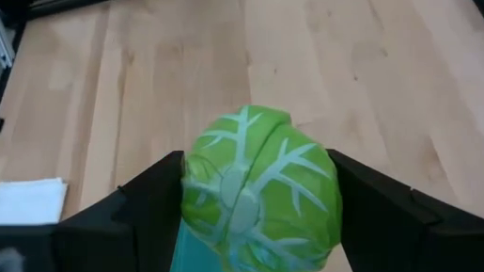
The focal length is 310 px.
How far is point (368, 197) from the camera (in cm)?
7.5
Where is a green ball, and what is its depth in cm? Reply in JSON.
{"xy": [261, 204], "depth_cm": 7.6}
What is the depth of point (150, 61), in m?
0.469
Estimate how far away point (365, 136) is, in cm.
34.3
